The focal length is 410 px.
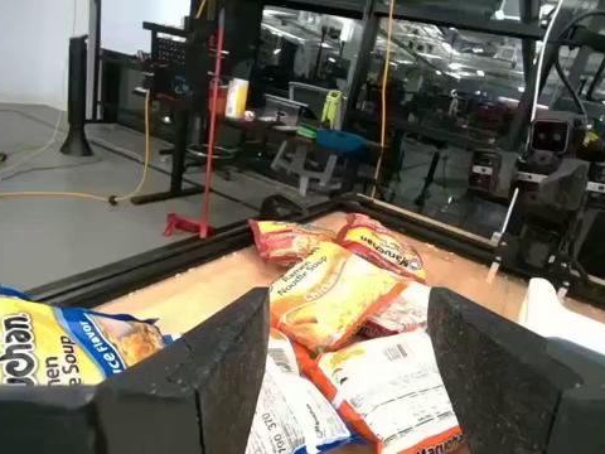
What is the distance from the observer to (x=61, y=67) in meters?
4.03

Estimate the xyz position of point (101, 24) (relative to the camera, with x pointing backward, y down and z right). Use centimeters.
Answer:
(-386.5, -190.8, -189.4)

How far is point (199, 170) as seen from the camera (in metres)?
3.46

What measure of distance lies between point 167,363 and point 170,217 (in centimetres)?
252.3

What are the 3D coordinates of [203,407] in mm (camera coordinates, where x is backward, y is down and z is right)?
(-61, 27, -15)

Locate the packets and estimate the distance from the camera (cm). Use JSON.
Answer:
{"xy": [343, 314], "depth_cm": 38.7}

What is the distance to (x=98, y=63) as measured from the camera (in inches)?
153.90

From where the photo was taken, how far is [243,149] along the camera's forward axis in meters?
3.61

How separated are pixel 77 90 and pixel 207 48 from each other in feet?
5.67

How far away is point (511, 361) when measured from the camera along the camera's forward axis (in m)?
0.07

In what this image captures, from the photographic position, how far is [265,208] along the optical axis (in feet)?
2.40

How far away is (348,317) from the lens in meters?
0.39

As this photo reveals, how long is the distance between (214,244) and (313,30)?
3400 millimetres

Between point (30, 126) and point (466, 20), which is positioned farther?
point (30, 126)

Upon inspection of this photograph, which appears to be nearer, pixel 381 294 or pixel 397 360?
pixel 397 360

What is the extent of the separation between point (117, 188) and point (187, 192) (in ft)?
1.55

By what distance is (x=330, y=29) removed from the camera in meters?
3.43

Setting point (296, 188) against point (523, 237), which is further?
point (296, 188)
